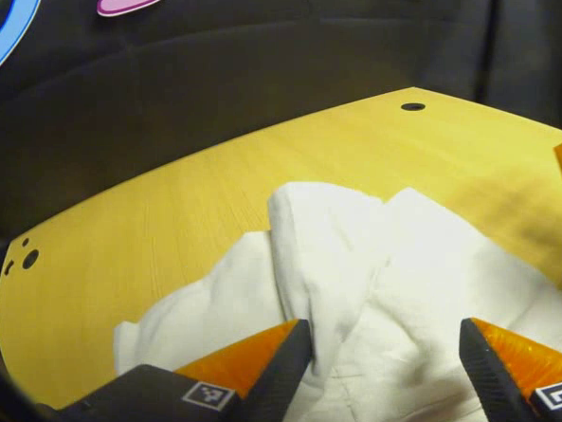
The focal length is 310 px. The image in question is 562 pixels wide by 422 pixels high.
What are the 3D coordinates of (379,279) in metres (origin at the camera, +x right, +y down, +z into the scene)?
(0.068, 0.057, 0.205)

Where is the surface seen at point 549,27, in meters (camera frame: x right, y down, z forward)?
(0.625, -0.541, 0.399)

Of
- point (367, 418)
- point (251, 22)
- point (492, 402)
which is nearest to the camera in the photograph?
point (492, 402)

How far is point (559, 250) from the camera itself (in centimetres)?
19.2

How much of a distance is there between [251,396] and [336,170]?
1.177ft

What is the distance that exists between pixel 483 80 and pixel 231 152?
73.8cm

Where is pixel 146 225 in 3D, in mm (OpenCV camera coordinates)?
(-189, 24, 390)

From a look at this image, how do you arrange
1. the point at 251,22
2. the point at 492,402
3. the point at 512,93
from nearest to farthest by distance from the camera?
the point at 492,402 < the point at 251,22 < the point at 512,93

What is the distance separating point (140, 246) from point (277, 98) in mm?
378

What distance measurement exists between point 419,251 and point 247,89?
16.84 inches

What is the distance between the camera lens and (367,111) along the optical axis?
0.57m

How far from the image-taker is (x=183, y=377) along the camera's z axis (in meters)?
0.09

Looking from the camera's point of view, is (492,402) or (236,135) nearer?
(492,402)

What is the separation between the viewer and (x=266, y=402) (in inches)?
3.38

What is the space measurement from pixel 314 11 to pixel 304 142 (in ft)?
0.90

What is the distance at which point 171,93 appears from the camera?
1.439ft

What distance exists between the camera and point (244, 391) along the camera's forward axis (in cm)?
8.7

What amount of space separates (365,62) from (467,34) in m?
0.36

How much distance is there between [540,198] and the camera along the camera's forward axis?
257 millimetres

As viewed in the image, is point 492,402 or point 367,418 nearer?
point 492,402

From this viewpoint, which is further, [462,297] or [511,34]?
[511,34]

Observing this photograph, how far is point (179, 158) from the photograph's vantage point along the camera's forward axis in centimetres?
53.4

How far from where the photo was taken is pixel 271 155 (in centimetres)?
47.5
